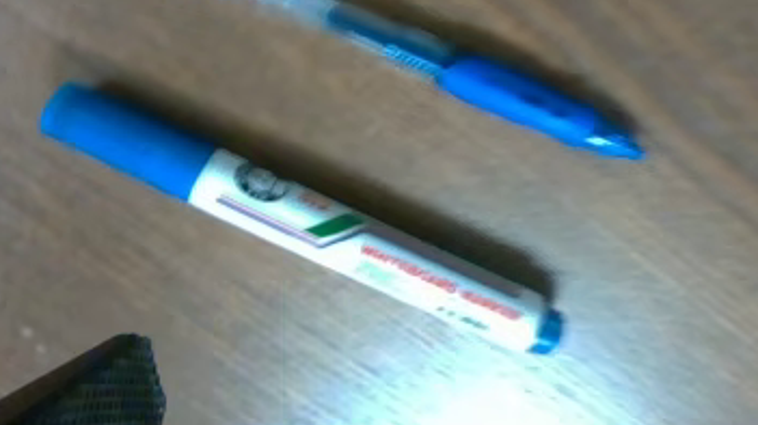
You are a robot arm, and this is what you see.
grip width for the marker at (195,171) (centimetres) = 1.6
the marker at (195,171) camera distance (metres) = 0.167
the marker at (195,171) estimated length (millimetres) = 138
